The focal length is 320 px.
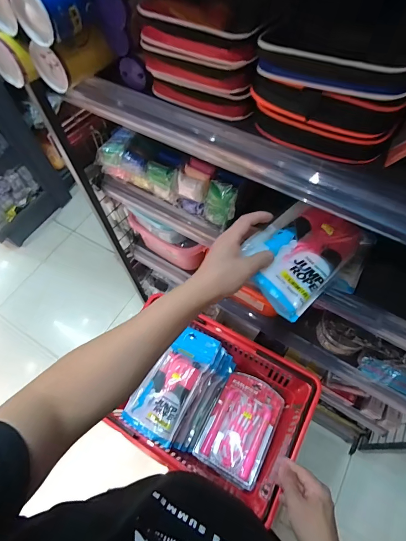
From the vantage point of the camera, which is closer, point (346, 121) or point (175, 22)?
point (175, 22)

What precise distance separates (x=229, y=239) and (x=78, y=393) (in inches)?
10.50

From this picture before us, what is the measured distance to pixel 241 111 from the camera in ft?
1.395

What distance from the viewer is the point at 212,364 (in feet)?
2.569

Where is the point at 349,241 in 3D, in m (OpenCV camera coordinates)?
(0.233, -0.047, 0.498)

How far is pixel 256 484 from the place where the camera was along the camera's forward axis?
75.3 centimetres

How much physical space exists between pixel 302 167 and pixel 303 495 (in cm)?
49.3

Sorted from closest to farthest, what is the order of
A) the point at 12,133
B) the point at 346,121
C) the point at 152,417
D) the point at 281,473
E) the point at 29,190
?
1. the point at 346,121
2. the point at 281,473
3. the point at 152,417
4. the point at 12,133
5. the point at 29,190

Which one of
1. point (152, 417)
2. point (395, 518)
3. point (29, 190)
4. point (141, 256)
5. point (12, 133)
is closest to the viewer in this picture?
point (152, 417)

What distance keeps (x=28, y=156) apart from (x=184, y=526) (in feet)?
5.726

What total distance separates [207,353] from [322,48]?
64.1 cm

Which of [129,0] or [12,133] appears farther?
[12,133]

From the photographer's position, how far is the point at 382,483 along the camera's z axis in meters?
1.189

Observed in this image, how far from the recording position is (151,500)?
33.2 centimetres

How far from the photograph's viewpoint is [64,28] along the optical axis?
372mm

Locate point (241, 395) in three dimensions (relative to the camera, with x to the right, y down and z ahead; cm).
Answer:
(10.3, 32.7, 84.4)

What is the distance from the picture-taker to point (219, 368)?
83.2cm

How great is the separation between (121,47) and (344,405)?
1074mm

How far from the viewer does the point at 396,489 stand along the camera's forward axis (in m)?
1.156

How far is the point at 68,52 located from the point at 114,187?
1.126ft

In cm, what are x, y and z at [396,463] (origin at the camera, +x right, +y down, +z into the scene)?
(70.6, 70.2, 117.3)

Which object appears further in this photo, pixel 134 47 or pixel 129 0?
pixel 134 47

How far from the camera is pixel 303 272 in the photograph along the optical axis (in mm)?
483
